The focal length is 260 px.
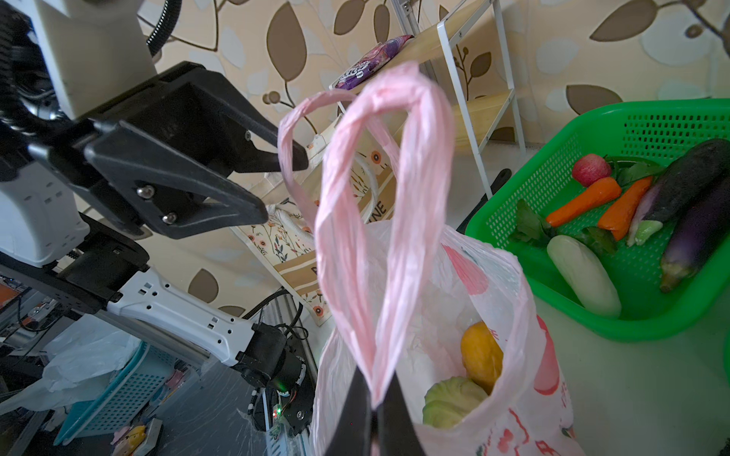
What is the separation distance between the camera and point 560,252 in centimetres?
37.7

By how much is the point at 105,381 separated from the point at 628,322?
3.775 ft

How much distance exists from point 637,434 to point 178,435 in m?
0.834

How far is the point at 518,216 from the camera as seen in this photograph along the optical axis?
1.515ft

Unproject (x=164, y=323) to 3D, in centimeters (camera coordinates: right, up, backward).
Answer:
(-30.1, -13.6, -36.5)

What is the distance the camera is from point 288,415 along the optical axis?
460 mm

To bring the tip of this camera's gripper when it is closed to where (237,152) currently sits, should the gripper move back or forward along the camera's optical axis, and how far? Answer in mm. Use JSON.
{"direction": "forward", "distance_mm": 92}

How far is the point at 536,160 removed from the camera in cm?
46.3

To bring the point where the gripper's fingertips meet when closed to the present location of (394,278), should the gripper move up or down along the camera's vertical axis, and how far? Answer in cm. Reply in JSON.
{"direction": "up", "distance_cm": 3.3}

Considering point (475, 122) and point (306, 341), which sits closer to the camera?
point (475, 122)

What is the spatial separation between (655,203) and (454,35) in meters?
0.357

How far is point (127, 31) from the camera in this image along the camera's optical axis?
13.4cm

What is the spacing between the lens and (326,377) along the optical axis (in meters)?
0.179

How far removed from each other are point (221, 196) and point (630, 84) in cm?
65.1

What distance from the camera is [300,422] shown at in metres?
0.448

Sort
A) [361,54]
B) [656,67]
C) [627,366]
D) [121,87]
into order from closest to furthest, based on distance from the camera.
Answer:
1. [121,87]
2. [627,366]
3. [656,67]
4. [361,54]

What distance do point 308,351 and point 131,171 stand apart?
529 millimetres

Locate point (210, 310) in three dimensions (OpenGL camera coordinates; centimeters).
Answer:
(-26.2, -13.2, -40.6)

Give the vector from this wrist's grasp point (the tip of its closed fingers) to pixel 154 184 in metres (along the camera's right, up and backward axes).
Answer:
(-0.119, 0.070, -0.045)

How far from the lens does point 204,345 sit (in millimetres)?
395

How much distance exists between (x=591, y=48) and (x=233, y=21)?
0.717 metres

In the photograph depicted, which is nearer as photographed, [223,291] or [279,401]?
[279,401]

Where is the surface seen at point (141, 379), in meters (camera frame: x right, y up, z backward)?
(-0.643, -0.406, -0.703)

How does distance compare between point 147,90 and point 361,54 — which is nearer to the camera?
point 147,90

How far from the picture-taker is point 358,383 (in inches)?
2.86

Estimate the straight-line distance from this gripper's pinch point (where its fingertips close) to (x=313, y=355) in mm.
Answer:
524

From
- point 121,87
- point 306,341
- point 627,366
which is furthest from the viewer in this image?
point 306,341
